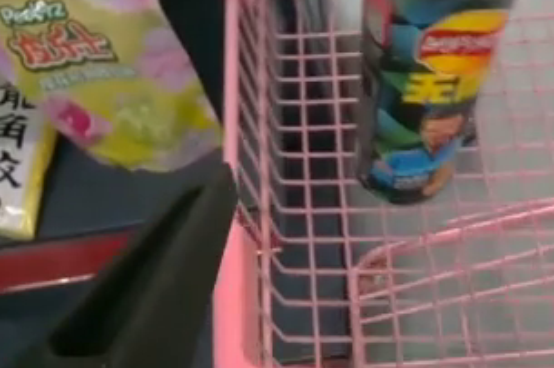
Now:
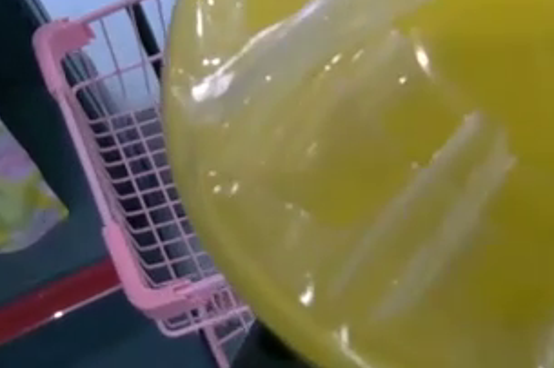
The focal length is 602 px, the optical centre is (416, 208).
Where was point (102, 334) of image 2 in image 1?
hidden
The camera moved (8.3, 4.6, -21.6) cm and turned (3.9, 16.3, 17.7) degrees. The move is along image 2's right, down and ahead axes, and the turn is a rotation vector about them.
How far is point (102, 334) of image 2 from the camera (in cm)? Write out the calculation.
Match in image 1: hidden, so can't triangulate
Depth by eye ≈ 100.2 cm
